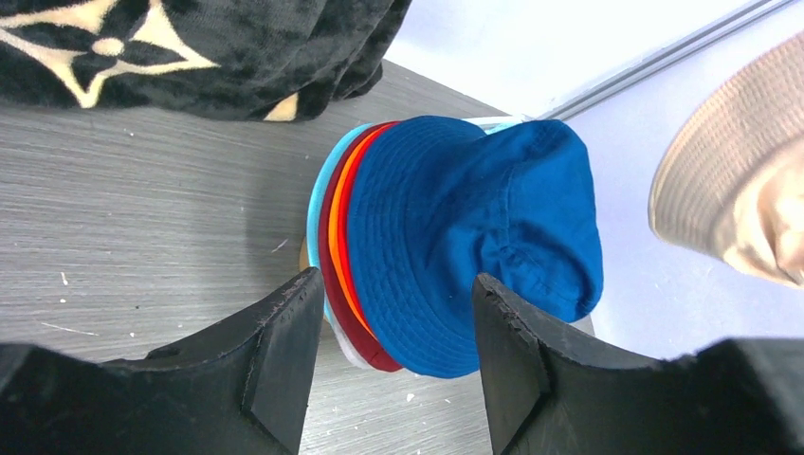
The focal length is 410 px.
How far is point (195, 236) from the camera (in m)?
0.396
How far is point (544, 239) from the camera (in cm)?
27.9
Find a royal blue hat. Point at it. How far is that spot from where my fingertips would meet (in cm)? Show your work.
Where the fingertips would meet: at (395, 279), depth ≈ 14.9 cm
Royal blue hat: at (474, 238), depth ≈ 28.3 cm
Ahead = object depth − fingertip depth = 28.3 − 14.9 = 13.4 cm
Right of the fingertips ≈ 5.3 cm
Down from the fingertips ≈ -1.2 cm
Total distance = √(ahead² + right² + down²) = √(13.4² + 5.3² + (-1.2)²) = 14.5 cm
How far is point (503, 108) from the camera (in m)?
0.877
